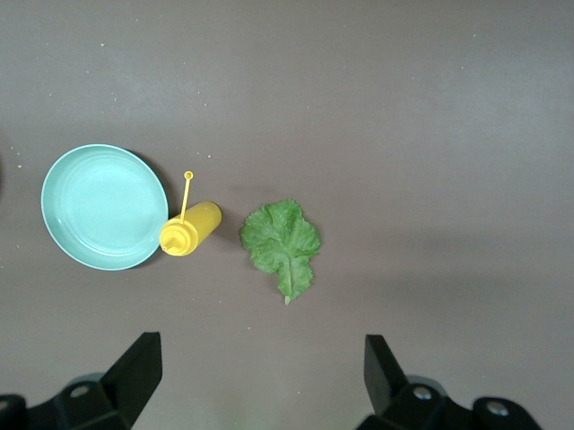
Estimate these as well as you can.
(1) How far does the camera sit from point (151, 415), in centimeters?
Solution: 63.3 centimeters
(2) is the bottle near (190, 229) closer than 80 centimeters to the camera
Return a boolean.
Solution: true
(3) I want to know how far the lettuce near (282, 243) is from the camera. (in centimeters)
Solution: 55.1 centimeters
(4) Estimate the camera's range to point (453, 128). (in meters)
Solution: 0.522 meters
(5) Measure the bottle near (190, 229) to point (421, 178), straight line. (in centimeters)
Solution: 35.4 centimeters
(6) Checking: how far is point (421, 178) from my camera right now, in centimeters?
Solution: 53.7 centimeters
